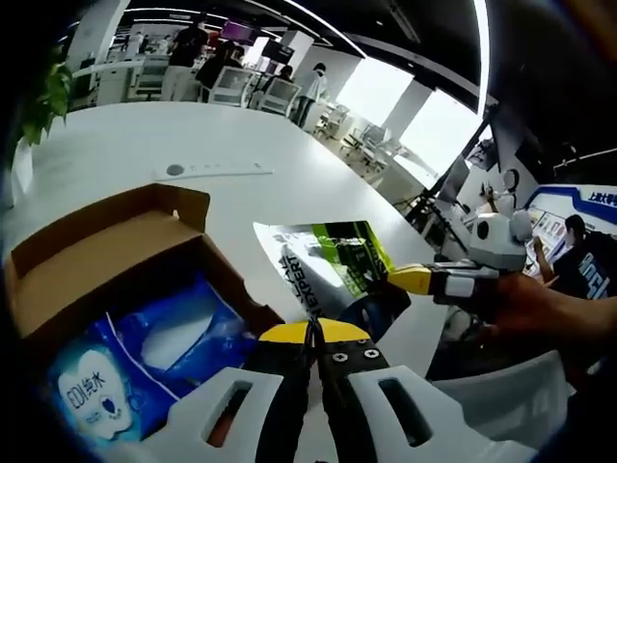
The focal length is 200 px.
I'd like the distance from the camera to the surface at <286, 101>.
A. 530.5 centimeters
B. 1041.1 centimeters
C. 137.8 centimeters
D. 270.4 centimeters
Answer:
D
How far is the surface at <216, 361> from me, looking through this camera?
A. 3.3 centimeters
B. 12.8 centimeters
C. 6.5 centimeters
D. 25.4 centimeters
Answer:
B
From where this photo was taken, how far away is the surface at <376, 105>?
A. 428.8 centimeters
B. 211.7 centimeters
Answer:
A
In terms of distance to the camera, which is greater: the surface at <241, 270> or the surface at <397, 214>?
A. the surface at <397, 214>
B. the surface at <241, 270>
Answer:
A
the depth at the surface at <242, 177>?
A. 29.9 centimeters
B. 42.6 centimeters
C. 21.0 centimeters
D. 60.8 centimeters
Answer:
B
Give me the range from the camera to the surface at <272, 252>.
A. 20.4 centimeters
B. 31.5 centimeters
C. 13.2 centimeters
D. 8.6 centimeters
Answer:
C
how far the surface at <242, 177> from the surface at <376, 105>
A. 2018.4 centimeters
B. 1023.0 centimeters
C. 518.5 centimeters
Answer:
C
